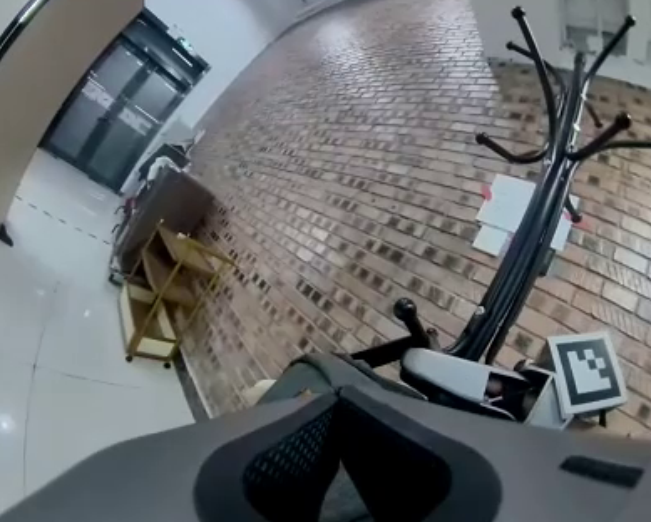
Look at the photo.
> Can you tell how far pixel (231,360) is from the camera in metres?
1.102 metres
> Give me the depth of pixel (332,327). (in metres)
0.887 metres
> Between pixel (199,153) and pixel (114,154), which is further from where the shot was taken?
Pixel (114,154)
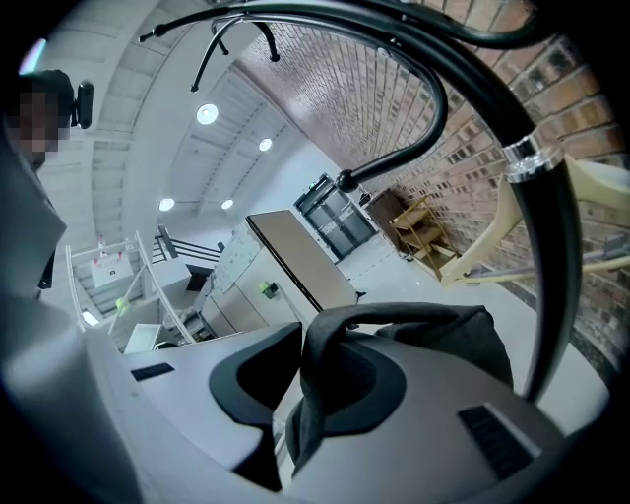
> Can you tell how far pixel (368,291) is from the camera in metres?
2.092 metres
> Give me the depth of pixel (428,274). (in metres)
1.369 metres
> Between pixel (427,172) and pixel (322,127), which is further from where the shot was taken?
Pixel (322,127)
